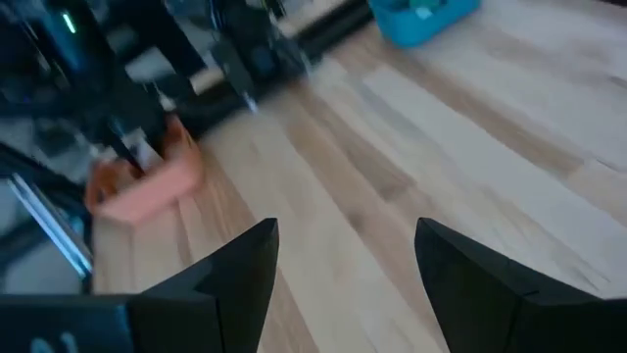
Is the surface at column 483, row 95 further away from the camera than the surface at column 522, row 260? Answer yes or no. -> Yes
Depth reading at the surface at column 99, row 187 in cm? -> 44.9 centimetres
Let me know the depth of the surface at column 164, row 168. Answer in cm. -> 40.5 centimetres
Say the depth of the surface at column 295, row 287. Answer in cm. -> 31.7 centimetres
Depth to the surface at column 347, row 81, please. Answer in cm. -> 46.9 centimetres
what depth is the surface at column 27, row 152 at
Answer in cm. -> 43.1 centimetres
